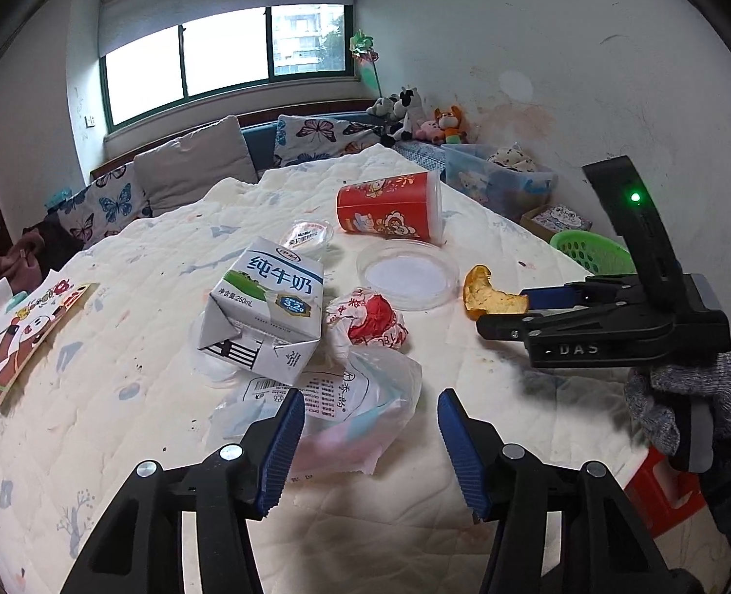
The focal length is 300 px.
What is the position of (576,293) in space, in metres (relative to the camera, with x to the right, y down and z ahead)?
(0.169, -0.006, 0.198)

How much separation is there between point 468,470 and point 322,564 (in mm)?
103

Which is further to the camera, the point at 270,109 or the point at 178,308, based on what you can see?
the point at 270,109

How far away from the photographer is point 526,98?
943mm

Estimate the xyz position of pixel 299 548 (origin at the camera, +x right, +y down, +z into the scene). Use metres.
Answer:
(-0.035, 0.129, 0.112)

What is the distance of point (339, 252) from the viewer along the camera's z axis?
12.85 inches

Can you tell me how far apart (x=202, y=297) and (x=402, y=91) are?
171.9 centimetres

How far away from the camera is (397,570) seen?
0.102 metres

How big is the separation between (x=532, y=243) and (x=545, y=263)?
4.9 cm

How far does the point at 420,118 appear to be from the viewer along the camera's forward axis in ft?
4.889

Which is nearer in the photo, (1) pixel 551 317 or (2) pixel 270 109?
(1) pixel 551 317

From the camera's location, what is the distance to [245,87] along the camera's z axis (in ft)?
5.879

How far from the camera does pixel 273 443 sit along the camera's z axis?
7.9 centimetres

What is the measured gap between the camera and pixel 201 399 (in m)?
0.185

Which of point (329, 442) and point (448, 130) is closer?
point (329, 442)

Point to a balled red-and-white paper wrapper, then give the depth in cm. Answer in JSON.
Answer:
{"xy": [372, 322], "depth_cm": 18.6}

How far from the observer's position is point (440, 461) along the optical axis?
0.150 meters

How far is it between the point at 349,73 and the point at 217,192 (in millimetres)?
2312

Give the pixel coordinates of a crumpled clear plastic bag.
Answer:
(350,402)
